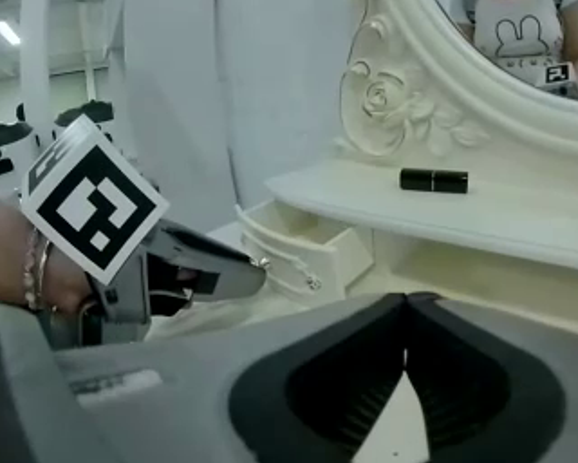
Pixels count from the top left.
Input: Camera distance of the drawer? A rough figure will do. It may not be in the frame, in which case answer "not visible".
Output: 266 mm.
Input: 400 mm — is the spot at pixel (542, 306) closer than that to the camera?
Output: Yes.
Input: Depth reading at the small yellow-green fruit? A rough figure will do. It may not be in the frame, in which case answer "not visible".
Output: not visible
